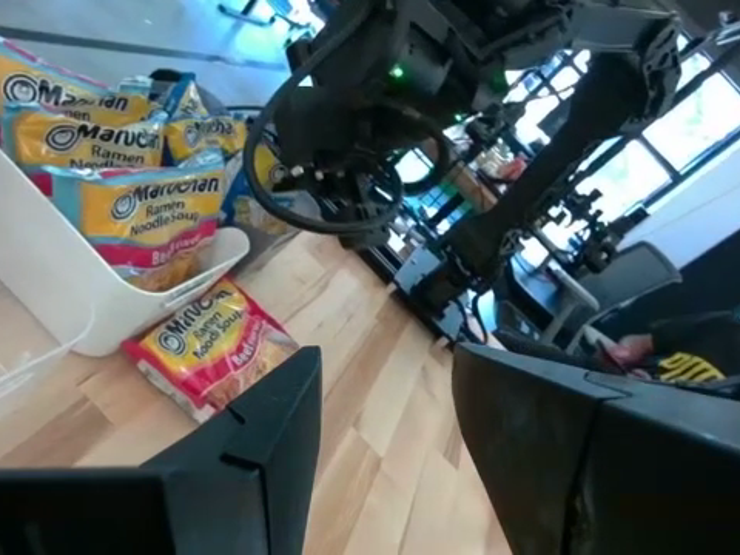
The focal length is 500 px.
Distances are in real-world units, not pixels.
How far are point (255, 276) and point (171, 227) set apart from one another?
0.176 metres

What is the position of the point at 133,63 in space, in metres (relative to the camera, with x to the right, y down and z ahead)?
(-1.158, -1.044, 2.371)

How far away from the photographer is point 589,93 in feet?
1.772

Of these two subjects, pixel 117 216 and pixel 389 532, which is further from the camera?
pixel 389 532

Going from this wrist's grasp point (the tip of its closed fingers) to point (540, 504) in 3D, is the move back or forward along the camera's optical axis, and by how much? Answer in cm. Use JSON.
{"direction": "back", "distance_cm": 3.9}

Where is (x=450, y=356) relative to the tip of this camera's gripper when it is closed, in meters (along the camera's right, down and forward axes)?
(0.114, 0.096, 0.631)

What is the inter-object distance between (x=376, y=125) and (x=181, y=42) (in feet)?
10.255

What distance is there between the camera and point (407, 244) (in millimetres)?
884

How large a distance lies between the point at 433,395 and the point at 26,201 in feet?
1.593

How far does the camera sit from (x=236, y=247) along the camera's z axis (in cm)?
39.5

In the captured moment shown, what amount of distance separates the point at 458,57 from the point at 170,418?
1.017 feet

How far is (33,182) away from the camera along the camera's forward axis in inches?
10.90

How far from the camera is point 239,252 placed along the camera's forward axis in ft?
1.287

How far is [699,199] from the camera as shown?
15.076ft

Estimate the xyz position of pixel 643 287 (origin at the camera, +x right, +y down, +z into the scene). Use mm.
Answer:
(1268, 48, 2384)

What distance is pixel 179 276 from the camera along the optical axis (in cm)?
37.6

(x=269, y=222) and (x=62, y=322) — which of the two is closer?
(x=62, y=322)

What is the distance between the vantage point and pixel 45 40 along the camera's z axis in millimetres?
1959

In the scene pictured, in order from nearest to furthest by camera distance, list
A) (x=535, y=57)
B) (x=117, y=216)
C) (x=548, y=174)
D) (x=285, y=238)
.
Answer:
(x=117, y=216) < (x=535, y=57) < (x=285, y=238) < (x=548, y=174)

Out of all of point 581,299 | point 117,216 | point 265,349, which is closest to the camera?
point 117,216

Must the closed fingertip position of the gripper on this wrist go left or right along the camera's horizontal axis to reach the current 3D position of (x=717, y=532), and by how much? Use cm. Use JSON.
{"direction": "right", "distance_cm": 2.6}

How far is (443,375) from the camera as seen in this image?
684 millimetres

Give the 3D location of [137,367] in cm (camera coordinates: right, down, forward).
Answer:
(-16.5, 6.4, 34.3)

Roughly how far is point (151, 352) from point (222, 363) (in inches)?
2.13

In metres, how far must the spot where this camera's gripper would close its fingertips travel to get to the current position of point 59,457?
0.252

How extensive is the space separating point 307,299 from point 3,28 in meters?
2.059

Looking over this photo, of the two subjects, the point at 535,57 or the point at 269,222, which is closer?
the point at 535,57
